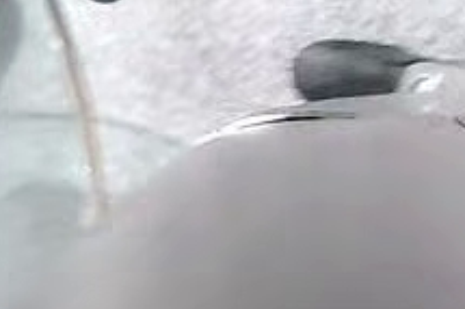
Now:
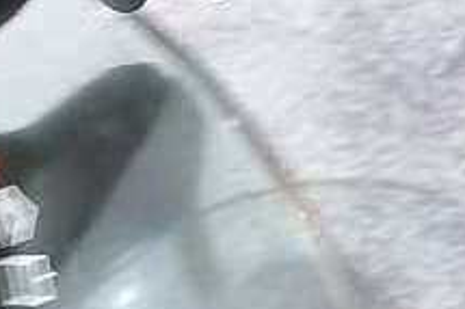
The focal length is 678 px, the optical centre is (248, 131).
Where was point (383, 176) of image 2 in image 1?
[169, 133]
